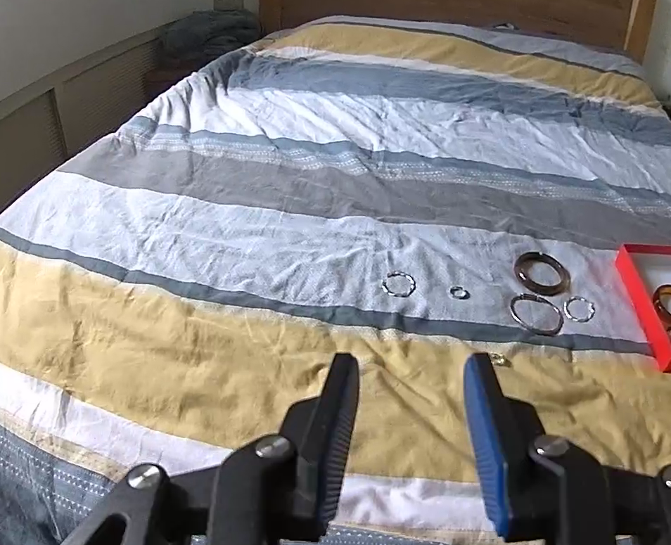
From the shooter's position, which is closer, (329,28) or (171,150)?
(171,150)

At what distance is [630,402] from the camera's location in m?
0.372

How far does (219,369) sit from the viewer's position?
0.432m

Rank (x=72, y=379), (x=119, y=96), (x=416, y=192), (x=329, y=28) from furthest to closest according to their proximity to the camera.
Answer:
(x=119, y=96) > (x=329, y=28) > (x=416, y=192) > (x=72, y=379)

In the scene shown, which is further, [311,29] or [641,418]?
[311,29]

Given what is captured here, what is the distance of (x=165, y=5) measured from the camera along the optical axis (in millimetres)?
1660

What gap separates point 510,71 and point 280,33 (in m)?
0.955

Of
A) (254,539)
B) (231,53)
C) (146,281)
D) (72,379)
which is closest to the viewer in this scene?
(254,539)

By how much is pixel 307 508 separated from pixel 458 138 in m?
0.914

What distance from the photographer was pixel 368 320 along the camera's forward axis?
0.480m

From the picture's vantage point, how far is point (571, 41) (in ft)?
4.688

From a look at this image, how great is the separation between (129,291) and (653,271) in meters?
0.734

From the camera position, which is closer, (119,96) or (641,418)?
(641,418)

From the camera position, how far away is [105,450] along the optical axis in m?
0.344

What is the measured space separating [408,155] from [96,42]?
142.3cm

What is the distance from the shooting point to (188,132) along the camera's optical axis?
0.890 m

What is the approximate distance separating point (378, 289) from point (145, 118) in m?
0.740

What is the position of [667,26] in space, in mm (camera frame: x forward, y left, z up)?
(1378, -1560, 1214)

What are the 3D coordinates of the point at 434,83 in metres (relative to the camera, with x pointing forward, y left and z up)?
(1.179, -0.281, 0.567)

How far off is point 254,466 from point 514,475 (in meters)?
0.050

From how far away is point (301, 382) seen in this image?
42.0 centimetres

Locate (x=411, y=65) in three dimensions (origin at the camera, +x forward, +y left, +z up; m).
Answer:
(1.308, -0.233, 0.692)

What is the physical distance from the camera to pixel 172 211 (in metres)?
0.640
